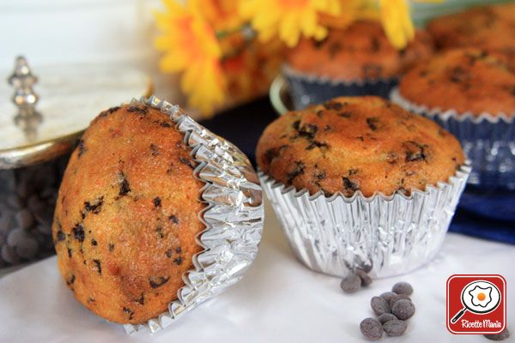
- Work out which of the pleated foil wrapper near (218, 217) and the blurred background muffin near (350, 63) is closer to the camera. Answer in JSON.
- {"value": "pleated foil wrapper"}
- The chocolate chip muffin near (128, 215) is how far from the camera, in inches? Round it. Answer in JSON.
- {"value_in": 11}
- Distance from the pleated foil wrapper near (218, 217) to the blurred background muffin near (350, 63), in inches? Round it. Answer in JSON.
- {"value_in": 7}
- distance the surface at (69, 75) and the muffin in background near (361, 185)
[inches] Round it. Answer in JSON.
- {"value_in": 6}
